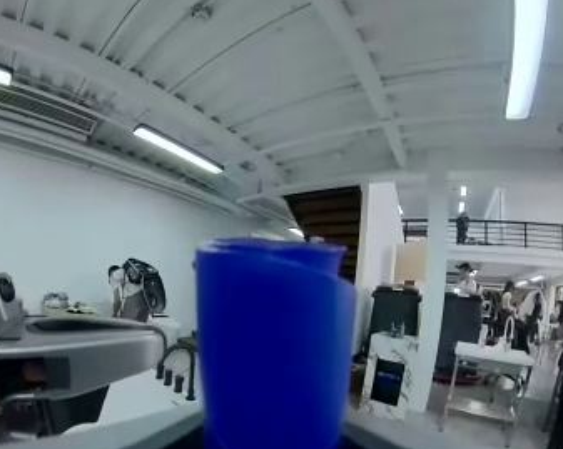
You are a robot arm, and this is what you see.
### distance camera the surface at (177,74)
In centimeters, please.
210.5

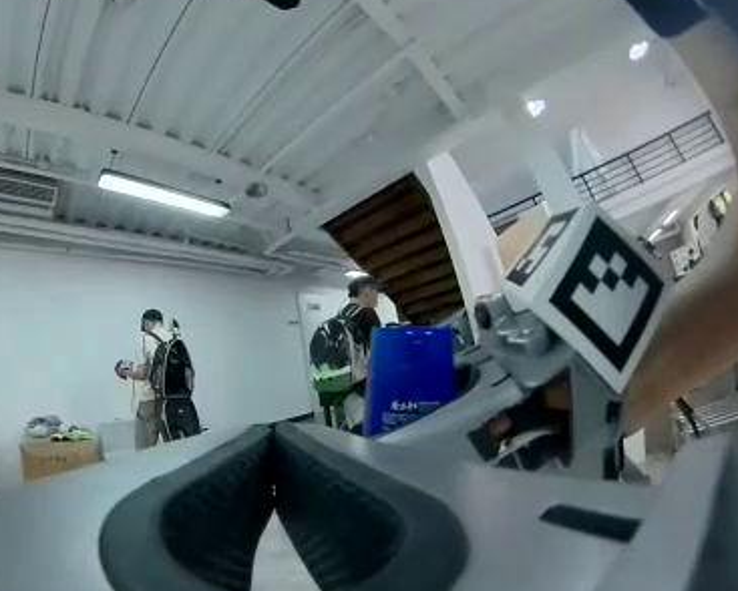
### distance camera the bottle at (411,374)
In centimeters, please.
18.3

